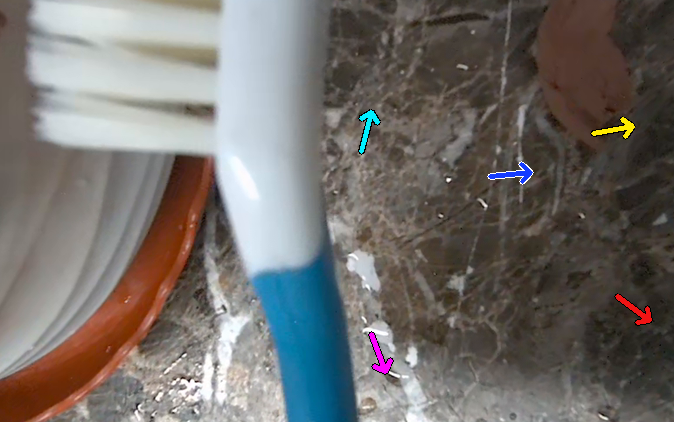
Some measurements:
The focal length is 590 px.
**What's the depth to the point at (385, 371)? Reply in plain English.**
The camera is 17.7 cm from the point at (385, 371).

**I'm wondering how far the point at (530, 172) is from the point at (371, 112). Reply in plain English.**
They're about 4.8 cm apart.

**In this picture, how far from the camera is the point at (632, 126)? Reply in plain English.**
I'd say 16.0 cm.

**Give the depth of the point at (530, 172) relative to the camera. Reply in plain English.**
16.6 cm, roughly.

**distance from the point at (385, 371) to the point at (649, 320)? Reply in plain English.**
~7.4 cm

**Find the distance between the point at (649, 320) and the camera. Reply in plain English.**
16.0 cm from the camera.

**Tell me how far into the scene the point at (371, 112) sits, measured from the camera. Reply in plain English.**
Its depth is about 17.5 cm.

